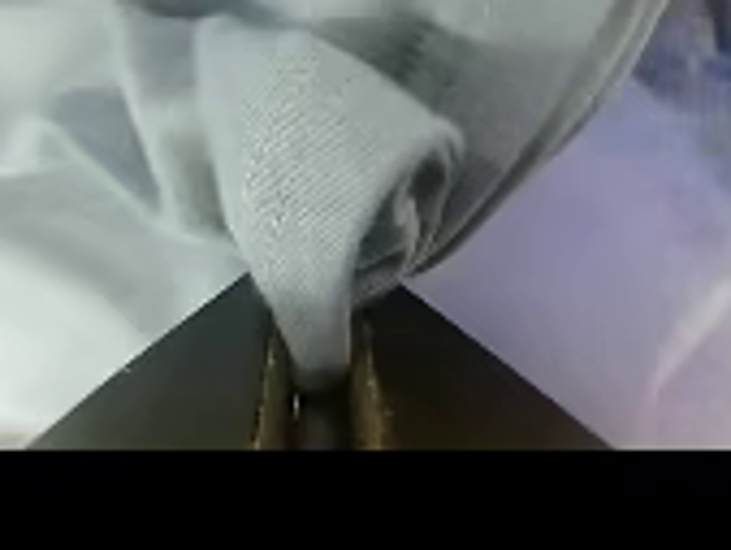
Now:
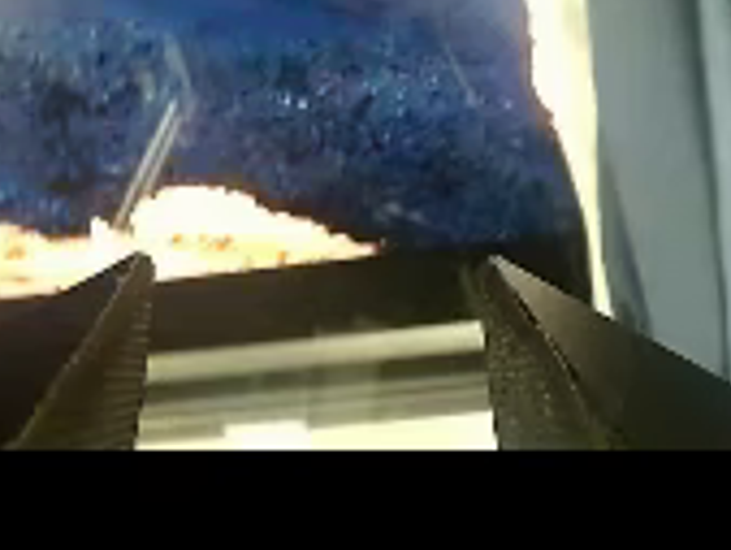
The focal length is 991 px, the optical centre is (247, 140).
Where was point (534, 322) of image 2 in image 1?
on the gripper
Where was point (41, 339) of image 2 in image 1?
on the gripper
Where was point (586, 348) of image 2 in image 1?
on the gripper
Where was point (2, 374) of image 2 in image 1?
on the gripper
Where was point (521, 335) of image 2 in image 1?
on the gripper
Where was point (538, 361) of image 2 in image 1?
on the gripper
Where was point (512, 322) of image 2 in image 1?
on the gripper
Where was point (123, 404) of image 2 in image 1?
on the gripper
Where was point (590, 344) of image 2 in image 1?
on the gripper
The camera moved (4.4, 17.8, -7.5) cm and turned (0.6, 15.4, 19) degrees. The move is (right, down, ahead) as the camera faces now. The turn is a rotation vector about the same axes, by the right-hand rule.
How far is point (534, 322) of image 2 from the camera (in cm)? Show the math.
Same point in image 1: it moves with the camera, so can't triangulate
Depth ≈ 14.3 cm
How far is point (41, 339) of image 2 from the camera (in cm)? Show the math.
Same point in image 1: it moves with the camera, so can't triangulate
Depth ≈ 12.9 cm
